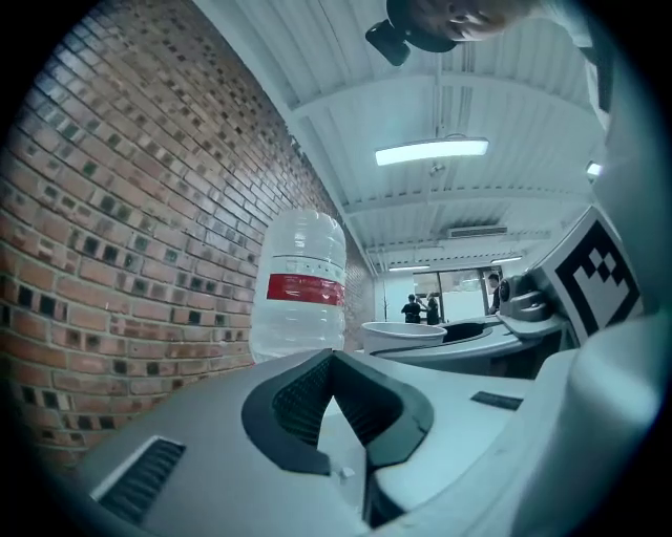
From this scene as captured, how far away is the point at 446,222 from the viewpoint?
285.0 centimetres

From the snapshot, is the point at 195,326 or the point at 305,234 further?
the point at 195,326

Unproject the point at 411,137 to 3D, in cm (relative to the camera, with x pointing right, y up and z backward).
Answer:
(84.4, 144.7, -142.3)

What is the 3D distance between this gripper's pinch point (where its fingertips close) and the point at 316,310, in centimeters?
21.3

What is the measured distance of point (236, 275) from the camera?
62.4cm

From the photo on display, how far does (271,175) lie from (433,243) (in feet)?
11.228

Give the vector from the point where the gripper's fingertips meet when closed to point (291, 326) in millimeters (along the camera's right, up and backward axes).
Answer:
(-97, -68, -182)

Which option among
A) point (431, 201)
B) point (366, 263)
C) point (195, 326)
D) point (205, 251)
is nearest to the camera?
point (195, 326)

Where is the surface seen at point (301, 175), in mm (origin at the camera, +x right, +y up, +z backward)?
(-296, 759, -1230)

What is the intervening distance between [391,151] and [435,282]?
174.50 inches

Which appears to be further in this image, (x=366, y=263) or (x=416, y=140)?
(x=366, y=263)

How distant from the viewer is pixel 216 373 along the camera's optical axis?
0.451 m

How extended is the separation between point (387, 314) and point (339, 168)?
3900 millimetres

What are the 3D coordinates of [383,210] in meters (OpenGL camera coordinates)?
(0.769, 0.895, -2.467)

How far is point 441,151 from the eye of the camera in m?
1.158

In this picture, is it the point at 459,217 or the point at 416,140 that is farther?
the point at 459,217

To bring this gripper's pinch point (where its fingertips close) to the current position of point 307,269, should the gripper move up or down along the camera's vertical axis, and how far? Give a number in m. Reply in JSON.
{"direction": "up", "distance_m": 0.044}

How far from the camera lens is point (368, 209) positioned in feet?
8.122

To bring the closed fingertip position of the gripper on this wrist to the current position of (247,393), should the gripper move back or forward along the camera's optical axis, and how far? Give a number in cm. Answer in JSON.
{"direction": "back", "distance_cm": 6.4}

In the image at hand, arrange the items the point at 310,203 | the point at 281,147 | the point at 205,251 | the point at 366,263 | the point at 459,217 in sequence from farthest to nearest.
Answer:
1. the point at 366,263
2. the point at 459,217
3. the point at 310,203
4. the point at 281,147
5. the point at 205,251

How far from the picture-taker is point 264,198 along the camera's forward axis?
80.8 centimetres

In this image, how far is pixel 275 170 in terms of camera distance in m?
0.908

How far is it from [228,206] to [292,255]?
0.515m

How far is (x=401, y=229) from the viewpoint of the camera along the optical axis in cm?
320.8

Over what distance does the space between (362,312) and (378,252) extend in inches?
60.80

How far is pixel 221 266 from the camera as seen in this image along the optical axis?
55.3cm

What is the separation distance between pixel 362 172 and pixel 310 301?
2172 mm
